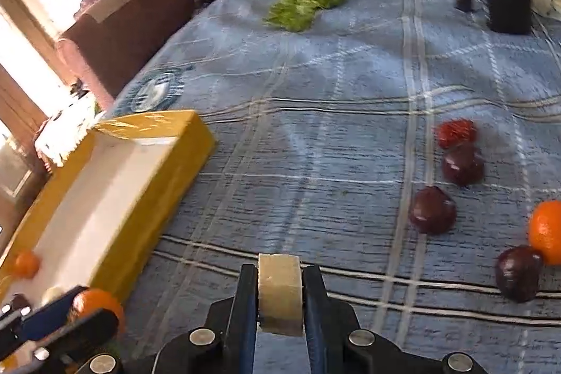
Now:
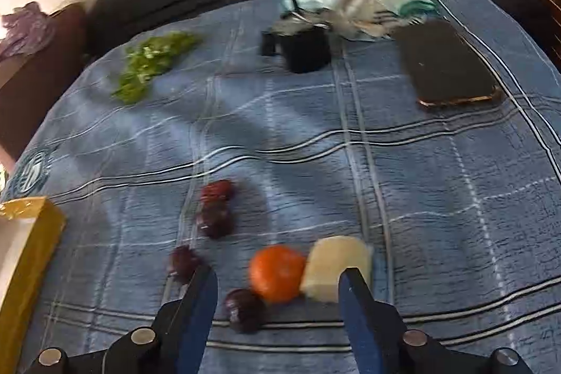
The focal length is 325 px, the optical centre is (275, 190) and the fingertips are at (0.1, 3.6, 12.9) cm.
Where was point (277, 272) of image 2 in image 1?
out of view
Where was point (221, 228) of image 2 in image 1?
[470, 174]
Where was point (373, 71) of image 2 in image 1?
out of view
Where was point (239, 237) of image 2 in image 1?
[488, 188]
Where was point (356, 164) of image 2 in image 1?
out of view
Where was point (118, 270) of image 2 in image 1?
[310, 209]
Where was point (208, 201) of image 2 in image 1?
[450, 140]
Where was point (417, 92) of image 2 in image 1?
out of view
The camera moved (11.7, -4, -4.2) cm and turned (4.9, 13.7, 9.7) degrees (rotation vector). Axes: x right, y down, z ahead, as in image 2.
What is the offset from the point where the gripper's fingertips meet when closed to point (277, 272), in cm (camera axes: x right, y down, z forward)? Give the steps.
In image 1: out of view, so can't triangulate
Estimated depth ≈ 18.6 cm
Right of the camera = (x - centre x) × depth / focal length = (277 - 275) × 18.6 / 325 = 0.1 cm
Down from the camera = (y - centre y) × depth / focal length = (272 - 190) × 18.6 / 325 = 4.7 cm
From the fingertips = (right, down, depth) - fingertips = (0.1, 4.7, 18.6) - (0.1, 3.6, 12.9) = (0.0, 1.1, 5.7) cm
Between the fingers? no
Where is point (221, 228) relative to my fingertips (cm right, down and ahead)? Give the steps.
In image 1: (470, 174)
Lens distortion: too large to triangulate
Estimated depth ≈ 24.1 cm
Right of the camera = (x - centre x) × depth / focal length = (221 - 275) × 24.1 / 325 = -4.0 cm
Down from the camera = (y - centre y) × depth / focal length = (228 - 190) × 24.1 / 325 = 2.8 cm
From the fingertips = (right, down, depth) - fingertips = (-4.0, 2.8, 24.1) - (0.1, 3.6, 12.9) = (-4.1, -0.8, 11.2) cm
Between the fingers? no
